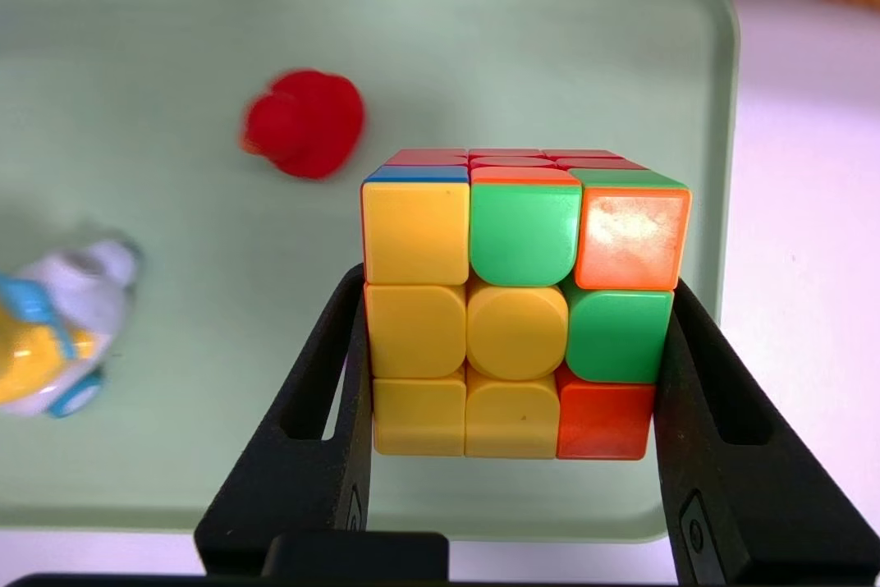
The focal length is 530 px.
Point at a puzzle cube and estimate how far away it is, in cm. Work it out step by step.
Position in the image: (516, 308)
Endpoints: (466, 332), (567, 334)
Size in pixels = sqrt((567 - 466)**2 + (334 - 332)**2) = 101 px
Physical size ~ 2.0 cm
Depth = focal length * physical size / size in pixels = 530 * 2.0 / 101 = 10.5 cm
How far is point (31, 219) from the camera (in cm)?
25.5
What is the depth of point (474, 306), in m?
0.107
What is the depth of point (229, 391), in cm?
26.4
